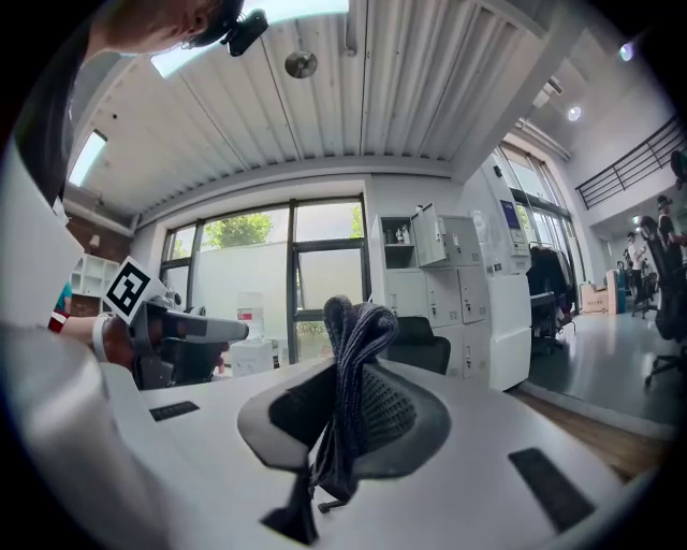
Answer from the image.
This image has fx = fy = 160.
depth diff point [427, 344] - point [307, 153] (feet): -3
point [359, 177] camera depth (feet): 6
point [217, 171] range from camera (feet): 6
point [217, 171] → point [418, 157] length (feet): 9
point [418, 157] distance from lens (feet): 6
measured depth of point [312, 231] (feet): 7
